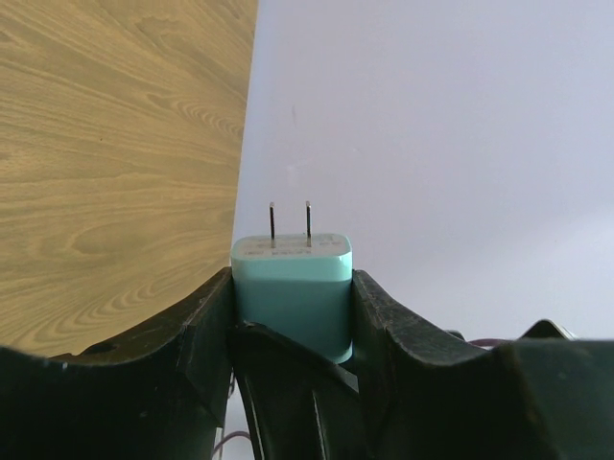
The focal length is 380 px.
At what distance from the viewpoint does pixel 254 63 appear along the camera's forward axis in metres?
0.67

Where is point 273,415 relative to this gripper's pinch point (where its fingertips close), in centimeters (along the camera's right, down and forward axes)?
(-0.7, 4.7, -1.9)

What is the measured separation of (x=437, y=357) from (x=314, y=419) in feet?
0.27

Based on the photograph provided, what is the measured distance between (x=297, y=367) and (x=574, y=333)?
69.0 centimetres

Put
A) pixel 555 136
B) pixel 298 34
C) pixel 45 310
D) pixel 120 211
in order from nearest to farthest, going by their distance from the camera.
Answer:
1. pixel 45 310
2. pixel 120 211
3. pixel 555 136
4. pixel 298 34

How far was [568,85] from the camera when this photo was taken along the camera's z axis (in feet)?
1.94

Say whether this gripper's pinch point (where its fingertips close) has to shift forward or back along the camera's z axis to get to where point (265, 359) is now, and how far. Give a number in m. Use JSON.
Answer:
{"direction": "back", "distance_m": 0.026}

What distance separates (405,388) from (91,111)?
0.34 metres

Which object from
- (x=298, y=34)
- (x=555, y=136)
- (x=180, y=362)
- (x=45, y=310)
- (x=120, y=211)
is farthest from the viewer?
(x=298, y=34)

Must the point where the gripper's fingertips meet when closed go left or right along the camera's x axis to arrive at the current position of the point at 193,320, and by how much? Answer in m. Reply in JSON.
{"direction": "left", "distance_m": 0.023}

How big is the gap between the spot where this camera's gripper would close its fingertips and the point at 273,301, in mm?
27

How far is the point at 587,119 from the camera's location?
1.944 ft

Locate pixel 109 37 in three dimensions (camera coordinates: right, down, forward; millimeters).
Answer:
(-168, -166, 312)

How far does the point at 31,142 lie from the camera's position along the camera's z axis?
0.26 metres

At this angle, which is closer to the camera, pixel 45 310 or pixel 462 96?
pixel 45 310

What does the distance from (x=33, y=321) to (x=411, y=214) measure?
547 millimetres

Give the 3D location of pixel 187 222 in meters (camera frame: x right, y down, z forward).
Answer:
(-0.163, -0.017, 0.500)

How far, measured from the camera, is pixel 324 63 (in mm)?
652

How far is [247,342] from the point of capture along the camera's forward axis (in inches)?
4.75

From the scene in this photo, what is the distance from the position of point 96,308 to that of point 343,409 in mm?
304

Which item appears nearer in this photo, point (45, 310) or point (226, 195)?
point (45, 310)

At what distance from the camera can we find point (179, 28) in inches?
16.23

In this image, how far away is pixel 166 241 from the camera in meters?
0.45

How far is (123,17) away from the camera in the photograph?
12.81 inches

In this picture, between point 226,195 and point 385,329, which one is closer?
point 385,329

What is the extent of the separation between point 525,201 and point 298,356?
624 millimetres

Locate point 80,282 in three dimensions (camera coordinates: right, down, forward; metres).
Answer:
(-0.199, 0.041, 0.322)
